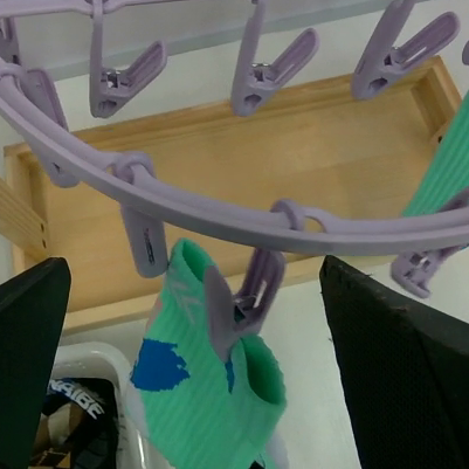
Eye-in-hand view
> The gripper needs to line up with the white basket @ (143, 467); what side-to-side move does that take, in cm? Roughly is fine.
My estimate is 4 cm left.
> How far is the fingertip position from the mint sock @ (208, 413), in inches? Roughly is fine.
It measures 4 in.
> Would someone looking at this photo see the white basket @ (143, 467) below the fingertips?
Yes.
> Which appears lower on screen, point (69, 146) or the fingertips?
In the camera image, the fingertips appear lower than point (69, 146).
